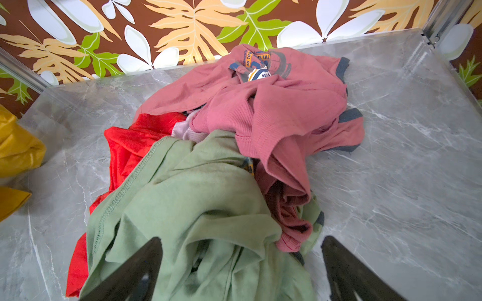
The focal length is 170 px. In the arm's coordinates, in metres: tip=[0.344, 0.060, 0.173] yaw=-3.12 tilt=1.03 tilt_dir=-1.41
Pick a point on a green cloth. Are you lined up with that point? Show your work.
Green cloth: pixel (188, 199)
Spot straight below the gripper: (246, 248)
Gap right in the image ≈ -0.048 m
Gap up in the image ≈ 0.035 m
Image right, in the arm's axes = (cos(yaw), sin(yaw)) = (cos(-3.12), sin(-3.12)) = (-1.000, -0.022)
Image up, in the arm's axes = (-sin(yaw), cos(yaw)) = (0.022, -1.000)
Move = gap right × image right + gap up × image up = -0.048 × (-1.000, -0.022) + 0.035 × (0.022, -1.000) = (0.049, -0.034) m
New position = tip + move = (0.344, 0.060) + (0.049, -0.034) = (0.393, 0.026) m
Distance to move = √(0.049² + (-0.034)²) = 0.060 m
Lined up (within 0.02 m)? 0.060 ≥ 0.02, so no
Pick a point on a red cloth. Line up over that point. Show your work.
Red cloth: pixel (131, 142)
Spot straight below the gripper: (246, 248)
Gap right in the image ≈ -0.176 m
Gap up in the image ≈ 0.134 m
Image right, in the arm's axes = (cos(yaw), sin(yaw)) = (cos(-3.12), sin(-3.12)) = (-1.000, -0.022)
Image up, in the arm's axes = (-sin(yaw), cos(yaw)) = (0.022, -1.000)
Move = gap right × image right + gap up × image up = -0.176 × (-1.000, -0.022) + 0.134 × (0.022, -1.000) = (0.179, -0.130) m
New position = tip + move = (0.344, 0.060) + (0.179, -0.130) = (0.523, -0.070) m
Distance to move = √(0.179² + (-0.130)²) = 0.221 m
Lined up before the move (within 0.02 m)? 0.221 ≥ 0.02, so no
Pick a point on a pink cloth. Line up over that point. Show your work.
Pink cloth: pixel (282, 111)
Spot straight below the gripper: (246, 248)
Gap right in the image ≈ 0.037 m
Gap up in the image ≈ 0.103 m
Image right, in the arm's axes = (cos(yaw), sin(yaw)) = (cos(-3.12), sin(-3.12)) = (-1.000, -0.022)
Image up, in the arm's axes = (-sin(yaw), cos(yaw)) = (0.022, -1.000)
Move = gap right × image right + gap up × image up = 0.037 × (-1.000, -0.022) + 0.103 × (0.022, -1.000) = (-0.035, -0.104) m
New position = tip + move = (0.344, 0.060) + (-0.035, -0.104) = (0.309, -0.044) m
Distance to move = √((-0.035)² + (-0.104)²) = 0.110 m
Lined up before the move (within 0.02 m)? 0.110 ≥ 0.02, so no
